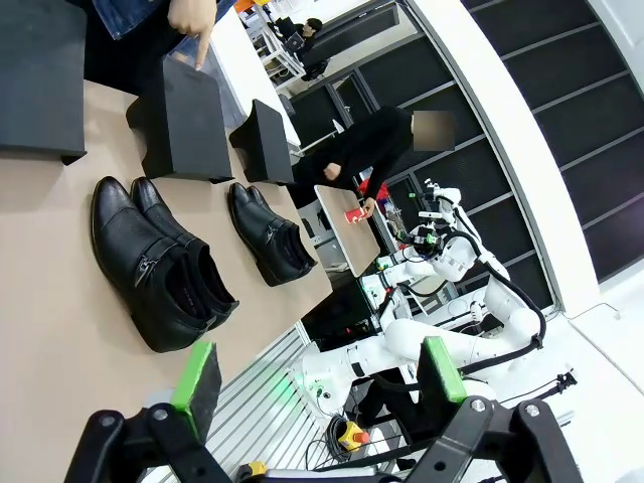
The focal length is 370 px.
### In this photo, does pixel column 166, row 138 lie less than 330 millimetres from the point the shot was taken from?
No.

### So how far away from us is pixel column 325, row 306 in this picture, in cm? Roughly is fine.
Around 230 centimetres.

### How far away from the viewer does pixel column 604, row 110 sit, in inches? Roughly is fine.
Around 131 inches.

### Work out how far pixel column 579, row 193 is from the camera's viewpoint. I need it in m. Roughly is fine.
Around 3.64 metres.

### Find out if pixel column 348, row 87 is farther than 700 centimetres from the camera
No.

